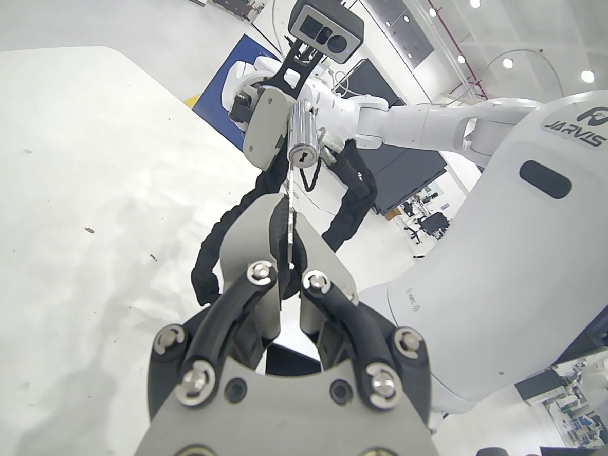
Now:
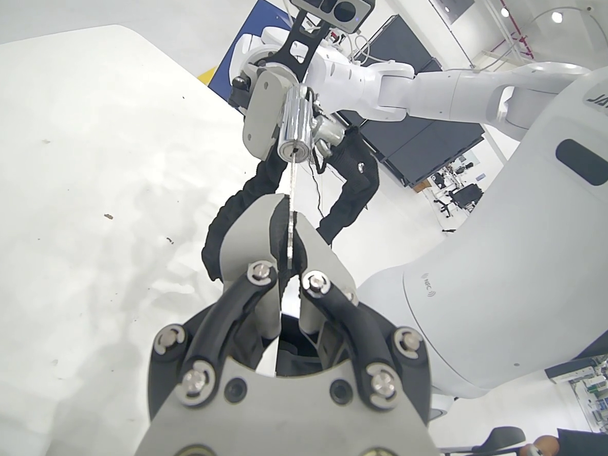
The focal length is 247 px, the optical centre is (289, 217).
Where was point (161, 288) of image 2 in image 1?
[143, 307]
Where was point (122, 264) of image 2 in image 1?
[102, 281]
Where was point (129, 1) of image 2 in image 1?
[113, 28]
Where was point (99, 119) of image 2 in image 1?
[84, 133]
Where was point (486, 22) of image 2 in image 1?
[445, 68]
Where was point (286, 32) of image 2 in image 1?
[277, 62]
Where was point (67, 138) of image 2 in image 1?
[49, 149]
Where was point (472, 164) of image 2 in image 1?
[436, 194]
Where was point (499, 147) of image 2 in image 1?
[460, 178]
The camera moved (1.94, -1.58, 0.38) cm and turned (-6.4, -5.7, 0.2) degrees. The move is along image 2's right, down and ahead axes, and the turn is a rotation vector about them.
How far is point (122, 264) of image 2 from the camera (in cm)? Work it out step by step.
In image 1: (102, 281)
Lens distortion: too large to triangulate
Depth ≈ 29.1 cm
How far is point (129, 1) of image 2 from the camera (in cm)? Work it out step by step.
In image 1: (113, 28)
Lens distortion: too large to triangulate
Depth ≈ 193.1 cm
